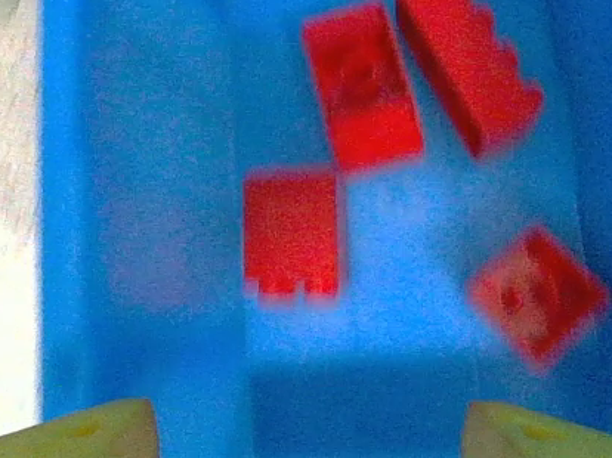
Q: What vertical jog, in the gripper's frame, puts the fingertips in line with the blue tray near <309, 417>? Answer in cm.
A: down: 9
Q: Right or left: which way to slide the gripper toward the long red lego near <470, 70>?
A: right
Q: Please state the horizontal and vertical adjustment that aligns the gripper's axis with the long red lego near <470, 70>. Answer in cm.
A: right: 5 / up: 3
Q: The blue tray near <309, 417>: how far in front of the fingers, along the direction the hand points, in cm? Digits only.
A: 9
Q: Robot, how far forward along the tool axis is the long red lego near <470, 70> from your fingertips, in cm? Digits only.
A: 12
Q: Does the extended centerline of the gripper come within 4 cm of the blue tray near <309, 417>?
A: No.
